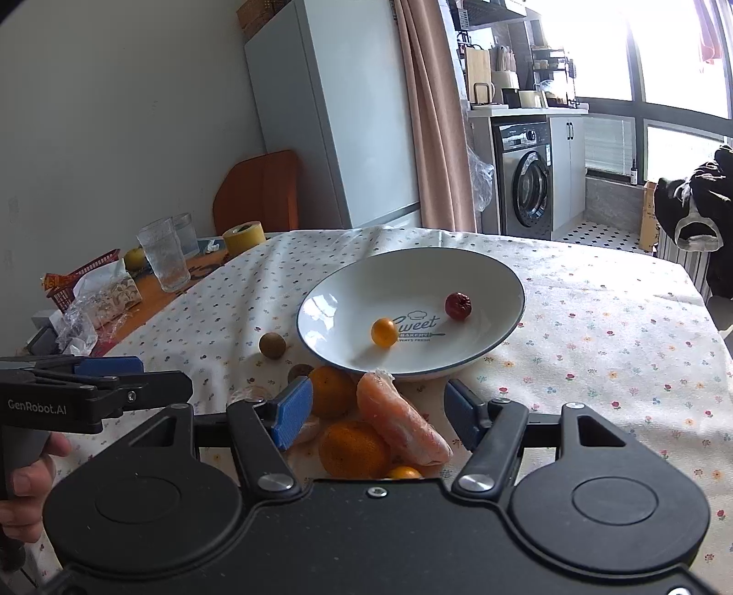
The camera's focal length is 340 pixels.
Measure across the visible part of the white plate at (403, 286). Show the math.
Real size ≈ 19.5 cm
Opposite edges: (298, 331), (524, 298)
Size in pixels = √((524 − 298)² + (331 − 298)²) = 228 px
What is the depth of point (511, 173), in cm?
154.0
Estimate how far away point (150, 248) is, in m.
0.490
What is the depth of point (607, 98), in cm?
178.7
